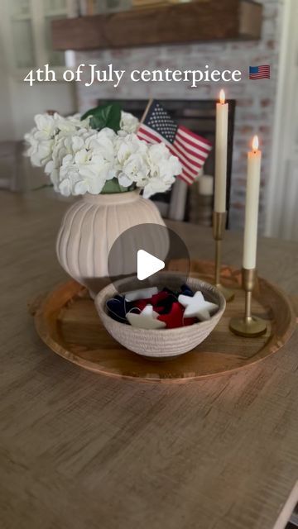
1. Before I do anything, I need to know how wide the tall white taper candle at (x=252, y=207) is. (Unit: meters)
I'd put it at 0.020 m.
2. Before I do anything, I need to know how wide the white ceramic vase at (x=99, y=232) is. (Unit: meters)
I'd put it at 0.206 m.
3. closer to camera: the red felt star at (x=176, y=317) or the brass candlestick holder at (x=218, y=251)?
The red felt star is in front.
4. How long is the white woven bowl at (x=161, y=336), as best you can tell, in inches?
About 7.3 in.
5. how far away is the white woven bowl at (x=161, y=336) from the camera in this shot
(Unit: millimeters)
1058 mm, roughly.
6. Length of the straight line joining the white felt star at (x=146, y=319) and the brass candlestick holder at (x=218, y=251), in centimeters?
That's roughly 32.2 cm.
